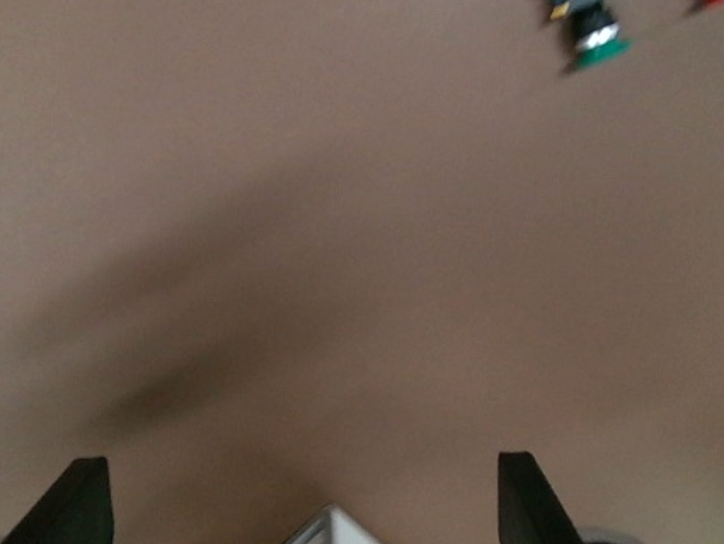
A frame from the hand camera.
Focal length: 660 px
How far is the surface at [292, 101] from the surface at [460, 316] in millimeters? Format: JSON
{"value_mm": 209}
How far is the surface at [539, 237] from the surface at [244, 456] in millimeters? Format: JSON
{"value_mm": 295}
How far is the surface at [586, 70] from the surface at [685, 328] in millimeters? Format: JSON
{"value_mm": 223}
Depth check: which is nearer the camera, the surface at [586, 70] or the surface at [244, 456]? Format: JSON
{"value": "surface at [586, 70]"}
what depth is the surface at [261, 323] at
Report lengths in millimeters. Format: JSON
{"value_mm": 515}
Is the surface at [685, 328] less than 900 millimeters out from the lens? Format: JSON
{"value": true}
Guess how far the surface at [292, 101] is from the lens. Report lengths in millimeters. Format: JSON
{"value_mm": 463}
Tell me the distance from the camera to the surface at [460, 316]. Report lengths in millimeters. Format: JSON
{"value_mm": 522}
